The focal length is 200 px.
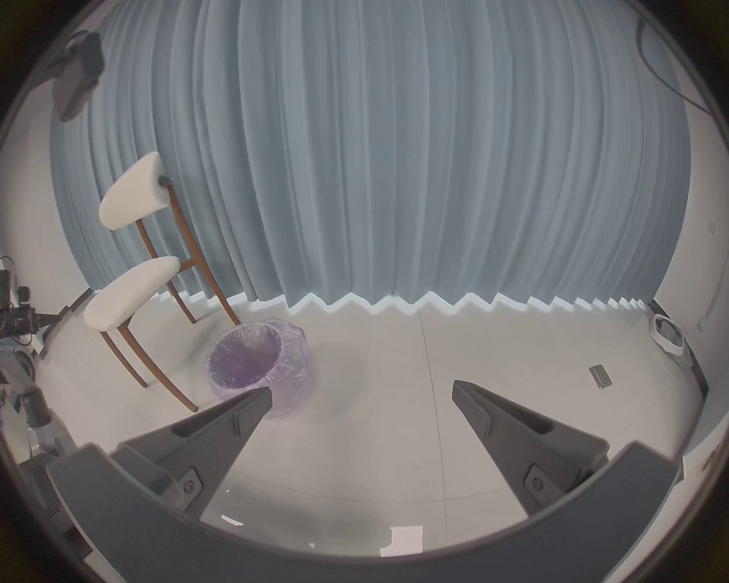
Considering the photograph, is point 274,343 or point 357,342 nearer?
point 274,343

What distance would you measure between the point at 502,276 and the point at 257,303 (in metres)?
1.208

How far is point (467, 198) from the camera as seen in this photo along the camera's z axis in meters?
0.577

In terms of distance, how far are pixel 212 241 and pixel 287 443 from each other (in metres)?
0.922

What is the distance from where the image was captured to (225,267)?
88.8cm

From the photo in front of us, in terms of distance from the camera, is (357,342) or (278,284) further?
(278,284)

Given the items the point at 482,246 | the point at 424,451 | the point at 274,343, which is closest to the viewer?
the point at 424,451

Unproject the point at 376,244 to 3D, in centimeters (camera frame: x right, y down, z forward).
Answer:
(4.6, -18.0, 73.0)

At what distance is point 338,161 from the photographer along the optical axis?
2.016ft

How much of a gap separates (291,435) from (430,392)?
0.432 m

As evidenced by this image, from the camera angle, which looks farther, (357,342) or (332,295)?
(332,295)

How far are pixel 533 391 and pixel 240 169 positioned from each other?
131.5cm

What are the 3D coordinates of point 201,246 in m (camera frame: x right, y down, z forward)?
(-0.799, -0.226, 0.776)

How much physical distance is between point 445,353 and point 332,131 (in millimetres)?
864

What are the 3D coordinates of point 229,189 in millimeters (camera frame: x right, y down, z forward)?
(-526, -400, 623)

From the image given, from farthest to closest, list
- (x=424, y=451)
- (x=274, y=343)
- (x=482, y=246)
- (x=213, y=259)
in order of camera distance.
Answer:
(x=213, y=259) → (x=482, y=246) → (x=274, y=343) → (x=424, y=451)

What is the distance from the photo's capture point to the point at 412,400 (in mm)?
533

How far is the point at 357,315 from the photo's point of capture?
855mm

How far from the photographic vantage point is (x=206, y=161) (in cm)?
52.5

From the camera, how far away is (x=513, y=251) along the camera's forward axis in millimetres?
669

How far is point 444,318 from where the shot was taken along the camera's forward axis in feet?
2.592

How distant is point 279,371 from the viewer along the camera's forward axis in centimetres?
39.6

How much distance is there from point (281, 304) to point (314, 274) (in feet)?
0.849
